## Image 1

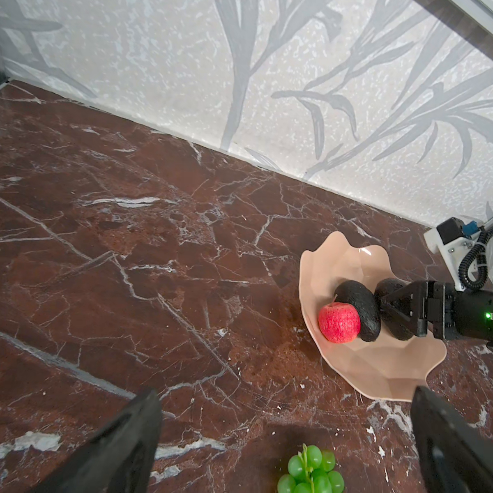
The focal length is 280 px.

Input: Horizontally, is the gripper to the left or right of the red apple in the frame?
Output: left
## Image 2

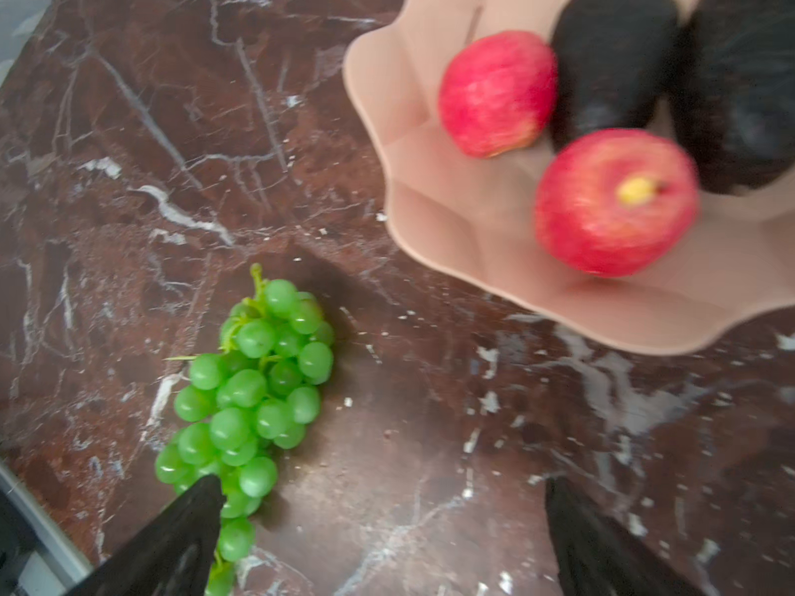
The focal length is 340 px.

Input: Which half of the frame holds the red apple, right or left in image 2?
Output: right
